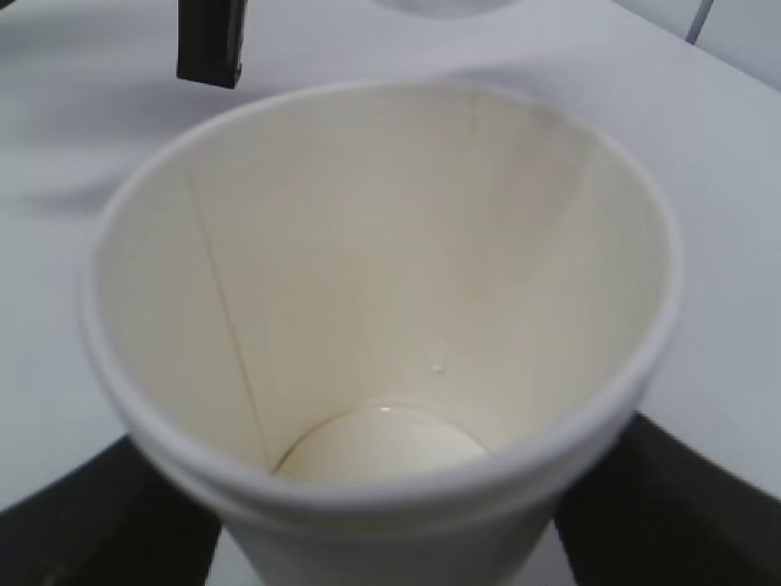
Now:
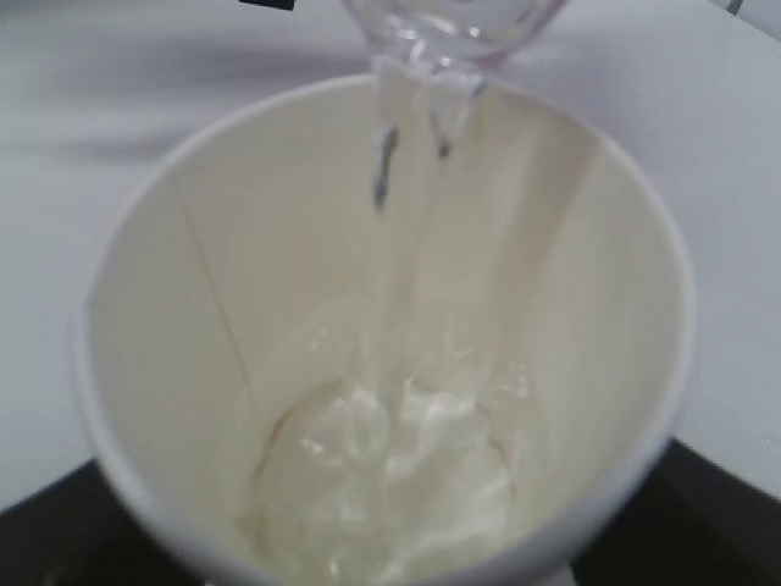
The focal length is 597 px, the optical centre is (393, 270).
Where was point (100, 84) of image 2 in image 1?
[70, 127]
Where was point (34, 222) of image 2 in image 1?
[0, 266]
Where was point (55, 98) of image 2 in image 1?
[24, 141]
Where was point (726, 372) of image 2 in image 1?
[694, 393]
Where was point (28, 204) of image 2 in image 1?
out of view
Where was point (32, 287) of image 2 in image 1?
out of view
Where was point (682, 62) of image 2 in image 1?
[643, 92]
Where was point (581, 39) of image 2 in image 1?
[544, 72]
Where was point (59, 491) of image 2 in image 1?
on the gripper
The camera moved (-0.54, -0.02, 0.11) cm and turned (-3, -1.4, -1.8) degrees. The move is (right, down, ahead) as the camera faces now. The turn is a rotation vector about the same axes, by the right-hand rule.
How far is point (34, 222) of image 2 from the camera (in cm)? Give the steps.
Same point in image 1: (0, 266)
Lens distortion: small
With the camera's turn undone = (0, 266) rotated by (3, 1.4, 1.8) degrees = (21, 223)
Disparity in x = 21 - 34 = -13 px
Pixels from centre = 21 - 393 = -372 px
Depth = (focal length · move right - pixels from centre · move ahead) / disparity = (597 · (-0.54) - (-372) · 0.11) / (-13) = (-322.38 - (-40.92)) / (-13) = -281.46 / (-13) = 21.7 cm
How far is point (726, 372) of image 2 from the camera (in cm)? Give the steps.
Same point in image 1: (694, 393)
Lens distortion: small
With the camera's turn undone = (694, 393) rotated by (3, 1.4, 1.8) degrees = (706, 372)
Disparity in x = 706 - 726 = -20 px
Pixels from centre = 706 - 393 = 313 px
Depth = (focal length · move right - pixels from centre · move ahead) / disparity = (597 · (-0.54) - 313 · 0.11) / (-20) = (-322.38 - 34.43) / (-20) = -356.81 / (-20) = 17.8 cm
